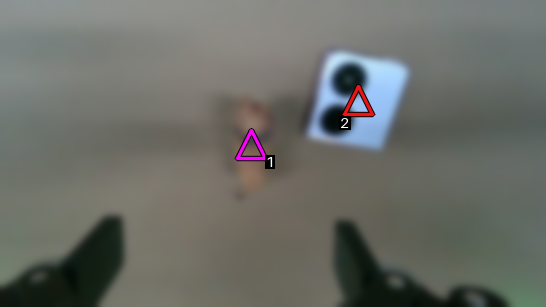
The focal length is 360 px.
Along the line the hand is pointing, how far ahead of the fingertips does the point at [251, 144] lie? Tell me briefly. I'd say 122 mm.
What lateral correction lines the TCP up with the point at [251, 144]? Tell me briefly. About 10 mm to the right, I think.
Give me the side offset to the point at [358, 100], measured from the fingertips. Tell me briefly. 105 mm to the right.
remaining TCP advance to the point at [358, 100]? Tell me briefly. About 162 mm, forward only.
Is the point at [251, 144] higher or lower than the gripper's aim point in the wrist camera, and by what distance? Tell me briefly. Looks like 21 mm up.
